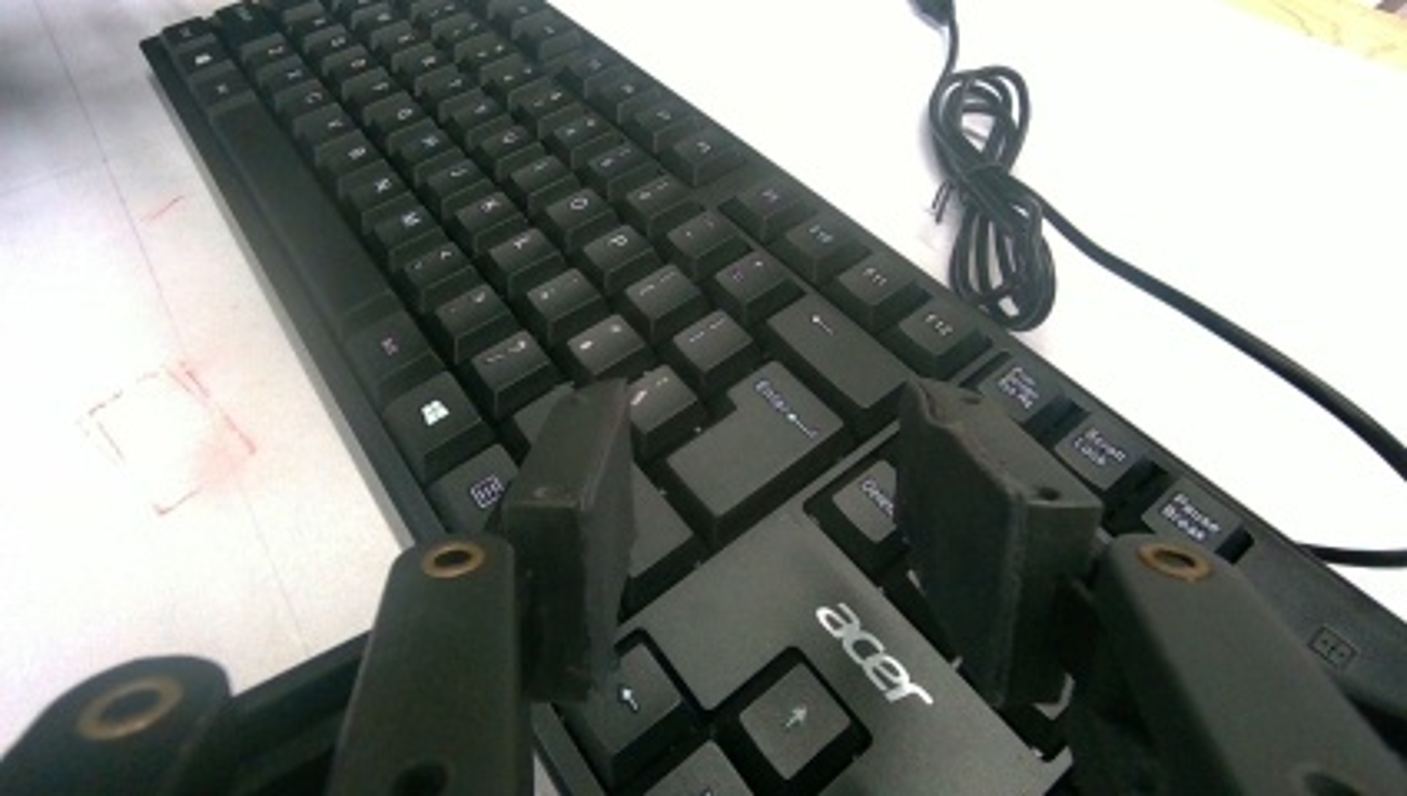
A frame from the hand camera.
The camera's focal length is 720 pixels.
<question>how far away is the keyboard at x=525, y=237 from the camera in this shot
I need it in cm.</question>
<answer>Around 18.1 cm.</answer>
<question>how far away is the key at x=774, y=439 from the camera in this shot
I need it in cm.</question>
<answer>Around 14.4 cm.</answer>
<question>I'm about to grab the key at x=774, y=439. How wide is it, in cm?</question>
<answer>2.0 cm or so.</answer>
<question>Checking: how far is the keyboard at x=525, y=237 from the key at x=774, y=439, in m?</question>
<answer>Estimated: 0.085 m.</answer>
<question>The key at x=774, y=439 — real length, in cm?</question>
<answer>That's around 3.6 cm.</answer>
